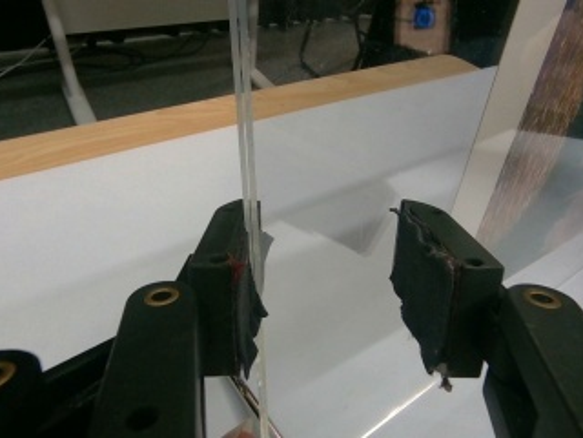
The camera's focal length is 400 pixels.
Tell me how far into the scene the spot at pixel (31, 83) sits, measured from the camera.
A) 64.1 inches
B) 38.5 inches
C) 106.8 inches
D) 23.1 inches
A) 64.1 inches
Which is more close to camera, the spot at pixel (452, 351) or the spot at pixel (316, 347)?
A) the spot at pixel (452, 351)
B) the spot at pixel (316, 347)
A) the spot at pixel (452, 351)
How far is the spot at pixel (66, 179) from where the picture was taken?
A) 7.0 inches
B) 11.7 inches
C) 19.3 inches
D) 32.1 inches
B) 11.7 inches
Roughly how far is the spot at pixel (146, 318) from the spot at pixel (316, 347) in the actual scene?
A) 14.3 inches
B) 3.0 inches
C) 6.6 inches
C) 6.6 inches
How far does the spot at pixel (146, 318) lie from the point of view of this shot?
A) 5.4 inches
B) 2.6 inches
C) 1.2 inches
B) 2.6 inches
